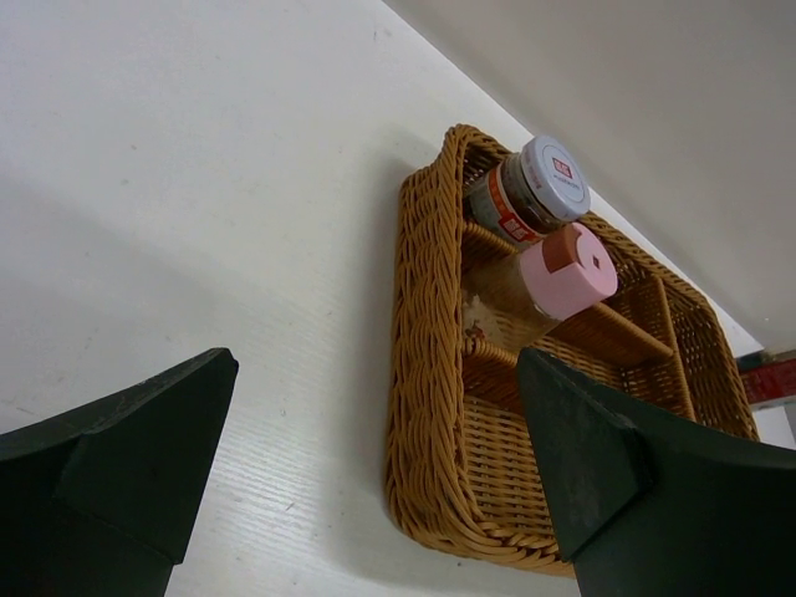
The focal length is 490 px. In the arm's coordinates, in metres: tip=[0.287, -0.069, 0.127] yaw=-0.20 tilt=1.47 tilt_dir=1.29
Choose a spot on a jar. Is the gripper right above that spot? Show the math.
Jar: pixel (537, 187)
Spot straight below the gripper: (232, 443)
Offset right in the image ≈ 0.133 m
Offset up in the image ≈ 0.162 m
Image right, in the arm's axes = (cos(yaw), sin(yaw)) = (cos(-0.20), sin(-0.20)) = (0.980, -0.199)
Image up, in the arm's axes = (-sin(yaw), cos(yaw)) = (0.199, 0.980)
Move = offset right * image right + offset up * image up = 0.133 * (0.980, -0.199) + 0.162 * (0.199, 0.980) = (0.163, 0.132) m
Goal = tip + move = (0.287, -0.069) + (0.163, 0.132) = (0.450, 0.063) m
Distance to move = sqrt(0.163^2 + 0.132^2) = 0.210 m
Lined up (within 0.02 m)? 0.210 >= 0.02, so no
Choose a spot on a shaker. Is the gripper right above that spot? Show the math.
Shaker: pixel (559, 275)
Spot straight below the gripper: (232, 443)
Offset right in the image ≈ 0.124 m
Offset up in the image ≈ 0.086 m
Image right, in the arm's axes = (cos(yaw), sin(yaw)) = (cos(-0.20), sin(-0.20)) = (0.980, -0.199)
Image up, in the arm's axes = (-sin(yaw), cos(yaw)) = (0.199, 0.980)
Move = offset right * image right + offset up * image up = 0.124 * (0.980, -0.199) + 0.086 * (0.199, 0.980) = (0.139, 0.060) m
Goal = tip + move = (0.287, -0.069) + (0.139, 0.060) = (0.426, -0.009) m
Distance to move = sqrt(0.139^2 + 0.060^2) = 0.151 m
Lined up (within 0.02 m)? 0.151 >= 0.02, so no
